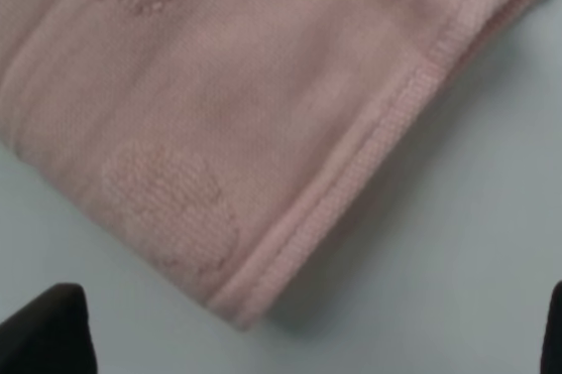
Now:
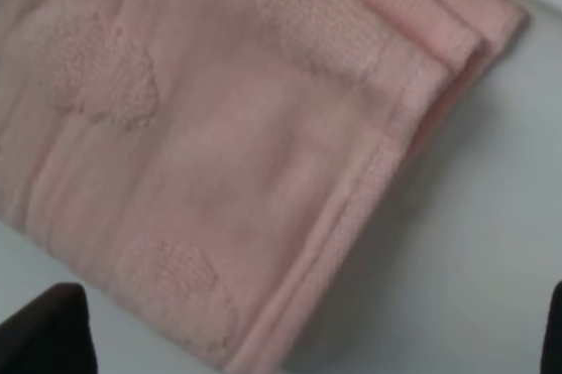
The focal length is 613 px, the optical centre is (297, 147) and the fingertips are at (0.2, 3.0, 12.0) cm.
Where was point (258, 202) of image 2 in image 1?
[280, 111]
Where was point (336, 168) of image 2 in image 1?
[369, 86]
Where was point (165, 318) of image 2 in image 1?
[153, 232]
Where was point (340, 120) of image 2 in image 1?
[381, 33]
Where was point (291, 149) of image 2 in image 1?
[323, 58]
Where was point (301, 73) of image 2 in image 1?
out of view
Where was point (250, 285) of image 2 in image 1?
[258, 203]
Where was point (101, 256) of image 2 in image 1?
[83, 156]
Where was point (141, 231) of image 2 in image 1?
[137, 131]
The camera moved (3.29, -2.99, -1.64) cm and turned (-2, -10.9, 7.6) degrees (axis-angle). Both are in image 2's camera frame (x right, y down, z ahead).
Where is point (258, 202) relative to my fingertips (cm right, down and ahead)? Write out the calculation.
Match in image 1: (280, 111)
Lens distortion: small
Corrected for the turn = (280, 111) rotated by (2, 10.9, -7.6) degrees = (391, 84)
Shift in x = 391 - 258 = 133 px
Pixels from centre = 391 - 297 = 94 px
Depth = (focal length · move right - pixels from centre · move ahead) / shift = (613 · 3.29 - 94 · (-1.64)) / 133 = (2016.77 - (-154.16)) / 133 = 2170.93 / 133 = 16.3 cm
Right of the camera = (x - centre x) · depth / focal length = (258 - 297) · 16.3 / 613 = -1.0 cm
Down from the camera = (y - centre y) · depth / focal length = (202 - 147) · 16.3 / 613 = 1.5 cm
From the fingertips = (right, down, depth) - fingertips = (-1.0, 1.5, 16.3) - (0.2, 3.0, 12.0) = (-1.2, -1.5, 4.3) cm
Between the fingers? no
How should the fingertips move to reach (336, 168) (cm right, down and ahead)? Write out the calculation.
Match in image 1: (369, 86)
Lens distortion: small
Corrected for the turn = (369, 86) rotated by (2, 10.9, -7.6) degrees = (481, 44)
Shift in x = 481 - 336 = 145 px
Pixels from centre = 481 - 297 = 184 px
Depth = (focal length · move right - pixels from centre · move ahead) / shift = (613 · 3.29 - 184 · (-1.64)) / 145 = (2016.77 - (-301.76)) / 145 = 2318.53 / 145 = 16.0 cm
Right of the camera = (x - centre x) · depth / focal length = (336 - 297) · 16.0 / 613 = 1.0 cm
Down from the camera = (y - centre y) · depth / focal length = (168 - 147) · 16.0 / 613 = 0.5 cm
From the fingertips = (right, down, depth) - fingertips = (1.0, 0.5, 16.0) - (0.2, 3.0, 12.0) = (0.8, -2.5, 4.0) cm
Between the fingers? no
